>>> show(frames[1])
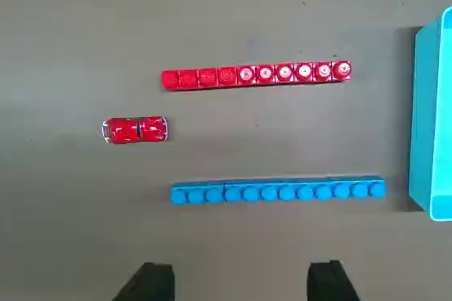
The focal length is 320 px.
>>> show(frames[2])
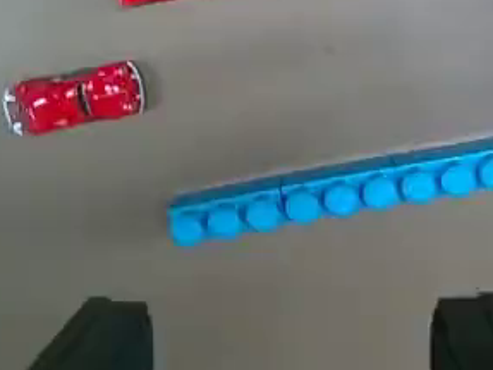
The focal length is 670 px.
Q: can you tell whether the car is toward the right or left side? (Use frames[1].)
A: Left.
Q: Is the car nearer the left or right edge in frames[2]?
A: Left.
